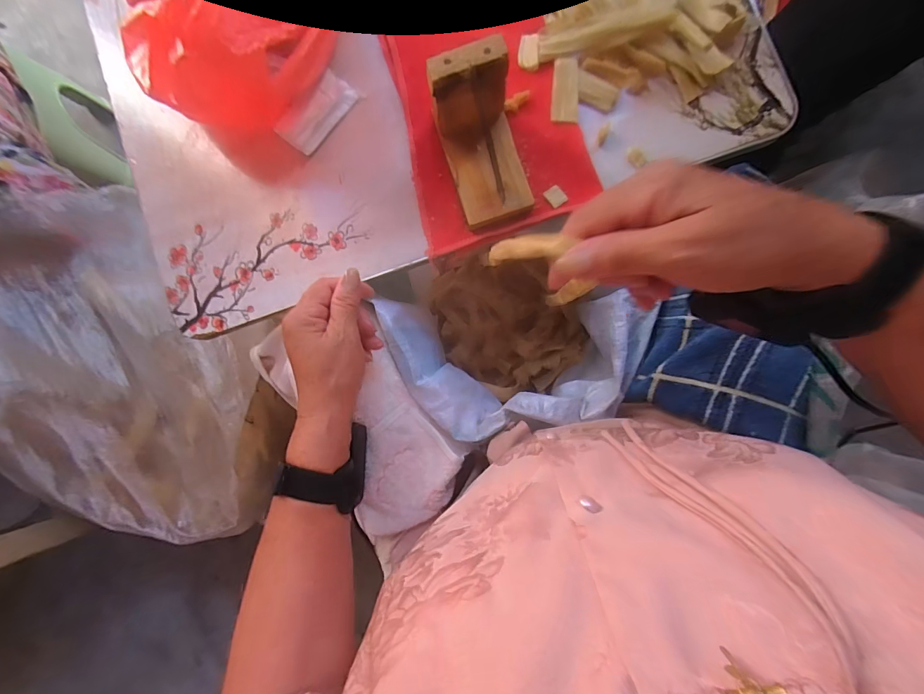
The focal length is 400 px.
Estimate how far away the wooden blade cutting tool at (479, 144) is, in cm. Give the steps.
Opposite edges: (463, 45), (496, 225)
Real size parallel to the image plane ≈ 14.8 cm
Size in pixels = sqrt((496 - 463)^2 + (225 - 45)^2) = 183 px
Distance from the camera = focal length * real size / size in pixels = 400 * 14.8 / 183 = 32.3 cm
